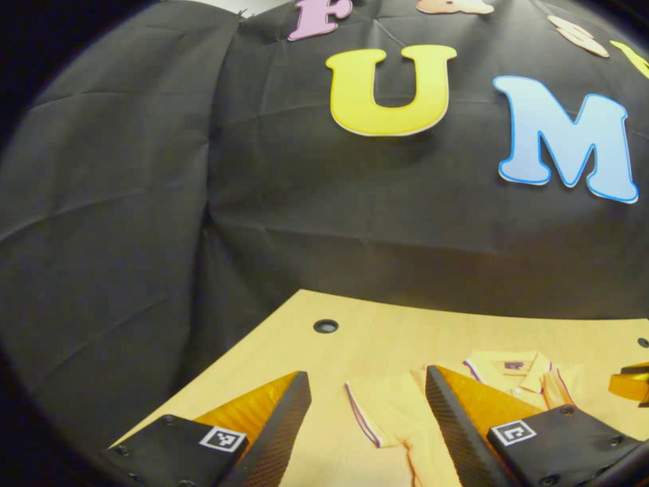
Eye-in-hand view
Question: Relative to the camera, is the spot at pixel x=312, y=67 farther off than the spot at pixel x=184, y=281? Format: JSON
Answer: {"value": false}

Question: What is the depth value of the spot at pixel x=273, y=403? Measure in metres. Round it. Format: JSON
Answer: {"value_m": 0.10}

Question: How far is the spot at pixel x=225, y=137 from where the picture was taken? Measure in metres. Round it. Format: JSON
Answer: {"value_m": 0.83}

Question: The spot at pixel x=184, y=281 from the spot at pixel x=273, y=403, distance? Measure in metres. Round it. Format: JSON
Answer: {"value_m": 0.89}

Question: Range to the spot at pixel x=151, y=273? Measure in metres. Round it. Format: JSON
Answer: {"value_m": 0.72}

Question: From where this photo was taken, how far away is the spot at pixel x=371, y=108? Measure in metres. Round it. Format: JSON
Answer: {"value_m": 0.59}

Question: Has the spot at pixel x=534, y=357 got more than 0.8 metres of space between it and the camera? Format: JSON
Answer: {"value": false}

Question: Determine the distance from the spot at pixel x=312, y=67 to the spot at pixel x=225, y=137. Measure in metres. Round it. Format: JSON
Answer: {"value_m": 0.42}

